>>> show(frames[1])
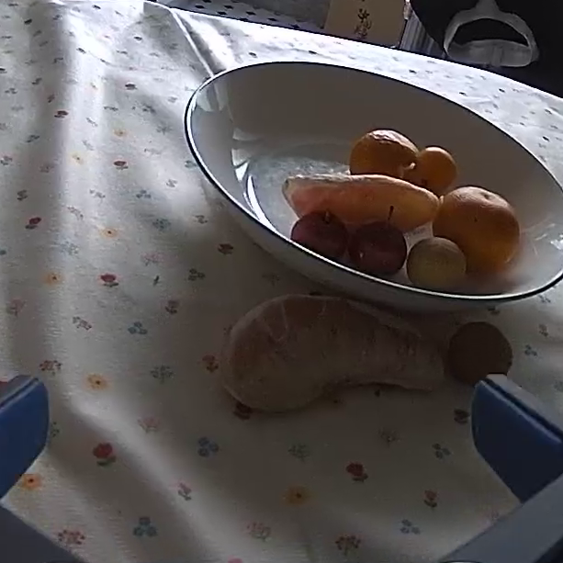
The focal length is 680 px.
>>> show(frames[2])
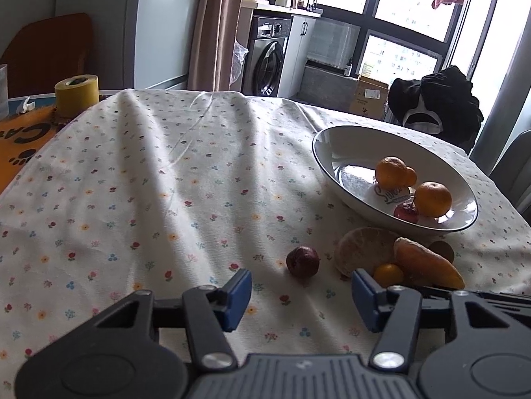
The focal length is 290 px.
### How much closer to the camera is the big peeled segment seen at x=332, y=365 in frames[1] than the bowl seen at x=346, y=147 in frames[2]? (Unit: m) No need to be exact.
0.12

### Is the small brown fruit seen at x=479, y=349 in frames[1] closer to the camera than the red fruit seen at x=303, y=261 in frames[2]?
no

